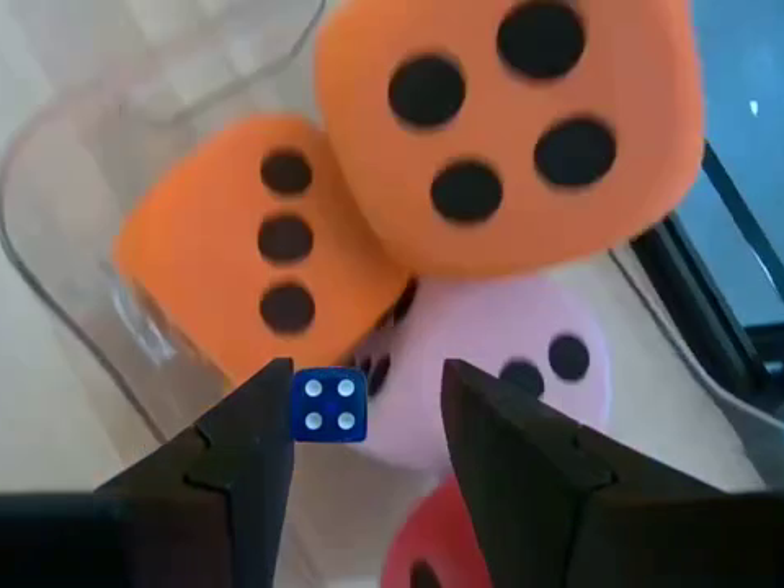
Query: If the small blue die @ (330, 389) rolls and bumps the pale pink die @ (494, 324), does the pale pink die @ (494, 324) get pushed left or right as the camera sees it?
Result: Right.
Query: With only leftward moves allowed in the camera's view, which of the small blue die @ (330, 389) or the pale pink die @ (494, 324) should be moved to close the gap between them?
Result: The pale pink die.
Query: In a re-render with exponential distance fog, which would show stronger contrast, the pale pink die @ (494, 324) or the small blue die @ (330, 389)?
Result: The small blue die.
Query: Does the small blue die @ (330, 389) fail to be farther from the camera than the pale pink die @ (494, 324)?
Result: Yes.
